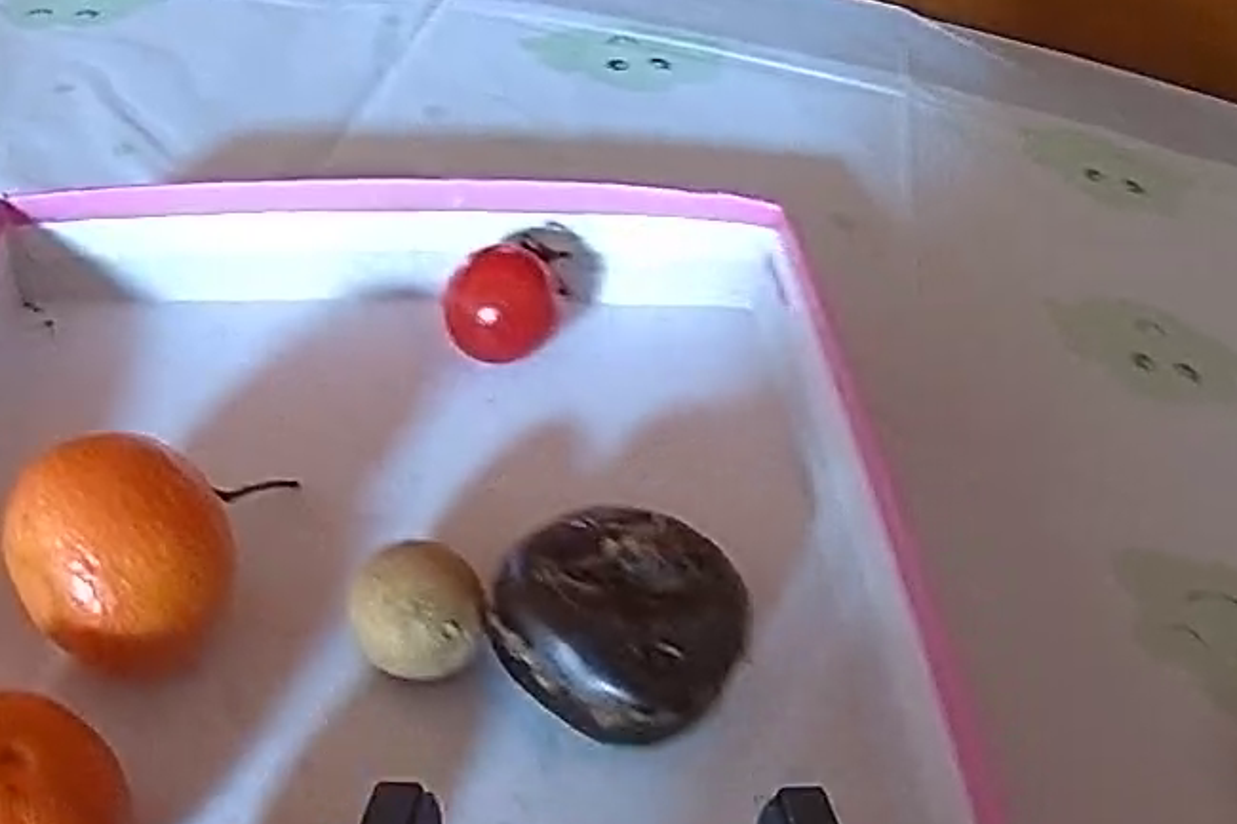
Depth of the mandarin located at (x=4, y=800) from the viewer? Report lengths in millimetres. Answer in JSON. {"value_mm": 141}
Give me the width of the dark fruit located at (x=617, y=611), please. Report lengths in millimetres. Answer in JSON. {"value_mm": 41}
Taking depth into account, what's the distance between the mandarin located at (x=4, y=800) and the dark fruit located at (x=617, y=611)? Report lengths in millimetres. Answer in JSON. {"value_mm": 98}
